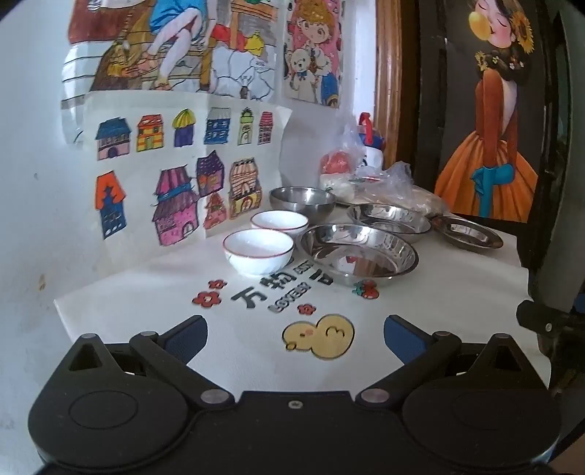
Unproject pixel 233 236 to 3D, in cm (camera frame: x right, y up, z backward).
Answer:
(-8.4, 2.2, -36.9)

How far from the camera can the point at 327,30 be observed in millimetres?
523

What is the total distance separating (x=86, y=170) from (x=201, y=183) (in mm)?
185

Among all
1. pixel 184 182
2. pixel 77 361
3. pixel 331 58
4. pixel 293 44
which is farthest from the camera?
pixel 331 58

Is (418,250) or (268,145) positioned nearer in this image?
(418,250)

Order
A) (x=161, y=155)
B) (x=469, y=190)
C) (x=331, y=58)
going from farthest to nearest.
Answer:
(x=469, y=190)
(x=331, y=58)
(x=161, y=155)

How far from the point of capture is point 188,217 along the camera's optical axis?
0.405m

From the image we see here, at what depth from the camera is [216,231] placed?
0.457 m

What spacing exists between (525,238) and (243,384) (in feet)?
4.960

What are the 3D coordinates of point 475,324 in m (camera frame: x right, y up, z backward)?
(0.214, -0.086, -0.263)

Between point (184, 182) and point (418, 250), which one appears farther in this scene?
point (418, 250)

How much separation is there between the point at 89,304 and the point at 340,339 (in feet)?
0.944

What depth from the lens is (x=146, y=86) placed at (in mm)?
270

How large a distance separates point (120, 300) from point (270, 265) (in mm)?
191

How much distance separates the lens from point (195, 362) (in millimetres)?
212

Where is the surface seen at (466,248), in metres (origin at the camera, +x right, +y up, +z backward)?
(0.329, 0.007, -0.450)

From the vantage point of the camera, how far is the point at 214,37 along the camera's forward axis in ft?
1.035

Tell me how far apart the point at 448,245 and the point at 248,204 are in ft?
1.282

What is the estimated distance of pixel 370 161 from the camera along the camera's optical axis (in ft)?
2.230

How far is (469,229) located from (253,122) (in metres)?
0.520

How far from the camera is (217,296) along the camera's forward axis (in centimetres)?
30.0

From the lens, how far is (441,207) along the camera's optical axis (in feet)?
1.902

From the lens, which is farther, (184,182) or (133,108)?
(184,182)
